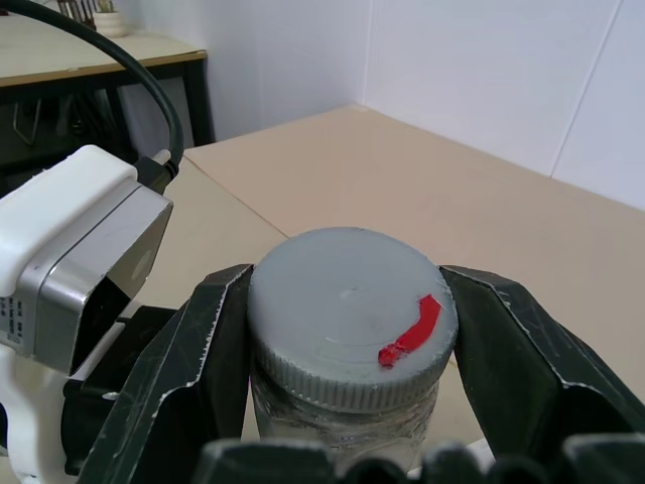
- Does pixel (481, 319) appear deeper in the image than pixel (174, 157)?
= no
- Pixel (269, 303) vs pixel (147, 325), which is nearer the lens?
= pixel (269, 303)
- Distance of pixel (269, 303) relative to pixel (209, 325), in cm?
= 1.9
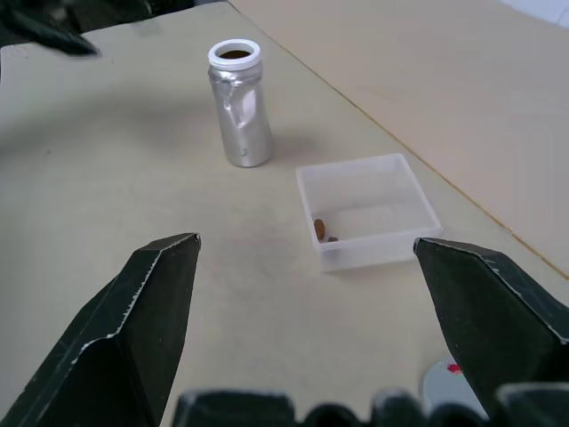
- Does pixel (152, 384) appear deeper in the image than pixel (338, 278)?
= no
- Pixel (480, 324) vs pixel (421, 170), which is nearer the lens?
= pixel (480, 324)
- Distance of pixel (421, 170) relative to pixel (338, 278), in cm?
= 16.4
